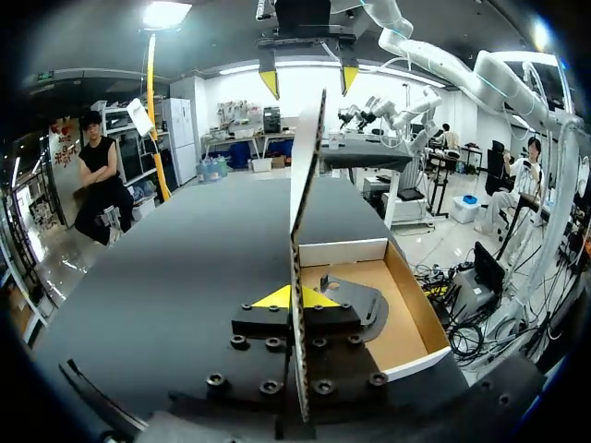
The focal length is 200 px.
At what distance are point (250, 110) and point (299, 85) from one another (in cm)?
134.9

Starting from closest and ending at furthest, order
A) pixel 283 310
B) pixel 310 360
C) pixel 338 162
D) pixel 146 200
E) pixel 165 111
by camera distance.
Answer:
pixel 310 360, pixel 283 310, pixel 338 162, pixel 146 200, pixel 165 111

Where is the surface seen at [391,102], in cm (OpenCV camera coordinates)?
(68.3, -82.2, 111.0)

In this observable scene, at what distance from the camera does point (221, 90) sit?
3955 mm

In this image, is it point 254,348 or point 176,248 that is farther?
point 176,248

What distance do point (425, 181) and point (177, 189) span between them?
4298mm

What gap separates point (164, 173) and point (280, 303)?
4.058 metres

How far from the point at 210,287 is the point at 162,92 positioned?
529.8 cm

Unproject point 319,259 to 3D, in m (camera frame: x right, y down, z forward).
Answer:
(0.034, 0.064, 0.285)

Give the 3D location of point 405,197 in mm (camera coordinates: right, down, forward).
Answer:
(1016, -177, 1620)

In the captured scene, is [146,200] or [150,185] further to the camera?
[150,185]

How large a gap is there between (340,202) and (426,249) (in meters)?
1.437

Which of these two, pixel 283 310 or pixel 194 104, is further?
pixel 194 104

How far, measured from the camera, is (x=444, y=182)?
5.648 feet

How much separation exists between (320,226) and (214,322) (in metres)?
0.270

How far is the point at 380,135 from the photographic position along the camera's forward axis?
137.08 inches

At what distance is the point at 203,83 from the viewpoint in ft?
12.237

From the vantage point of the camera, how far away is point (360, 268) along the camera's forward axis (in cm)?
27.5

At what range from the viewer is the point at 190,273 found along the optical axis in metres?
0.277

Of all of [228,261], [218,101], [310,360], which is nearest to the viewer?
[310,360]

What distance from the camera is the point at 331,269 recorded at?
27.8 cm

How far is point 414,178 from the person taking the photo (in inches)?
69.03

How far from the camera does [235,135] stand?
412.0 cm
